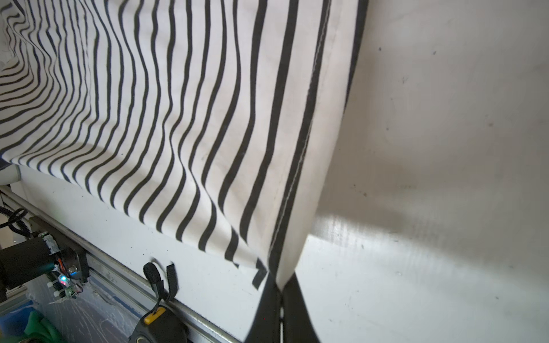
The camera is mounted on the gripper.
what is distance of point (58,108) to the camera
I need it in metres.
0.243 metres

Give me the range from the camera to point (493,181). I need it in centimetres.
9.2 centimetres

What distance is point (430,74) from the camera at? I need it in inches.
3.7 inches

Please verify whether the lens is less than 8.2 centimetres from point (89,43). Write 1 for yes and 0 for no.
0

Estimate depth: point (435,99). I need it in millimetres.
95 millimetres

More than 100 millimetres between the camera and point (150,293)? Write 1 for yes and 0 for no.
1

